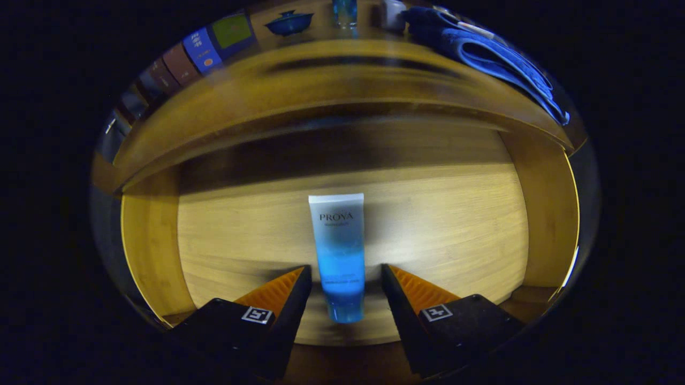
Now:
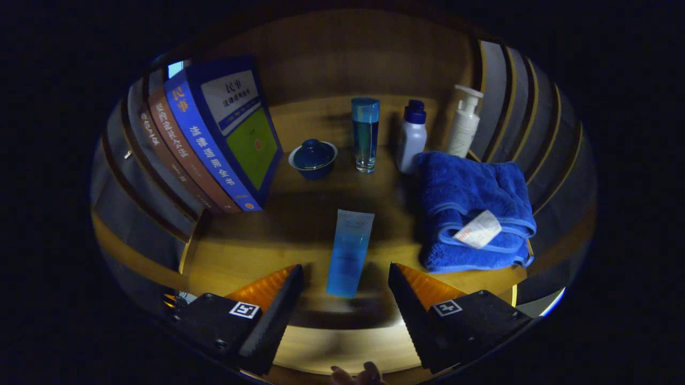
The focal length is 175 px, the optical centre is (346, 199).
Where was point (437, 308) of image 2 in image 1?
on the gripper
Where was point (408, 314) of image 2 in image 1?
on the gripper
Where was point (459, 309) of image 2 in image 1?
on the gripper
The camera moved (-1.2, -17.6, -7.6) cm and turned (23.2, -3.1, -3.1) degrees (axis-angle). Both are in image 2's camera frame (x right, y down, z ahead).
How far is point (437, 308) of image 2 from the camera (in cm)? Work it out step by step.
Same point in image 1: it moves with the camera, so can't triangulate
Depth ≈ 6.1 cm
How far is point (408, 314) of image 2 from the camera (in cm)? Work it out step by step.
Same point in image 1: it moves with the camera, so can't triangulate
Depth ≈ 8.2 cm
